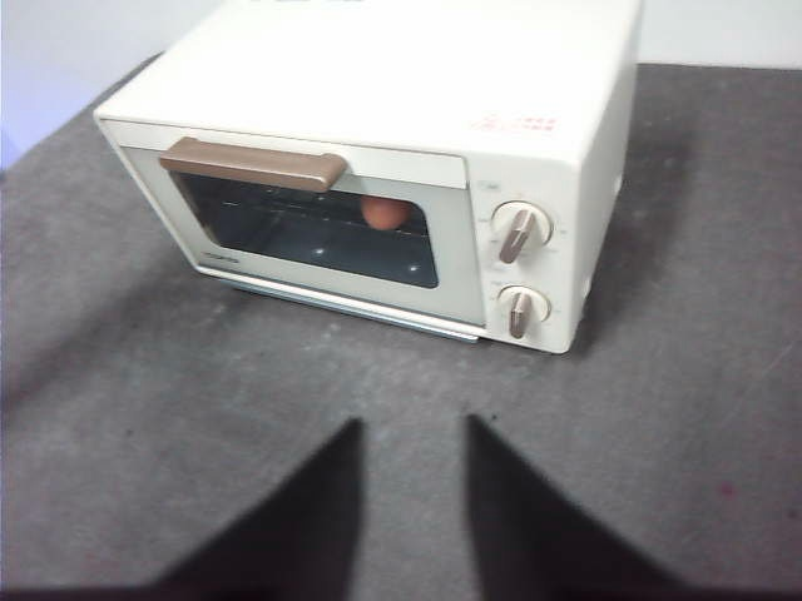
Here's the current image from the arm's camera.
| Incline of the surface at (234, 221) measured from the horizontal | 87° |
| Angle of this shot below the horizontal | 48° |
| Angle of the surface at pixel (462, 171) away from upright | 0° |
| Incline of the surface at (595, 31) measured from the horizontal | 1° |
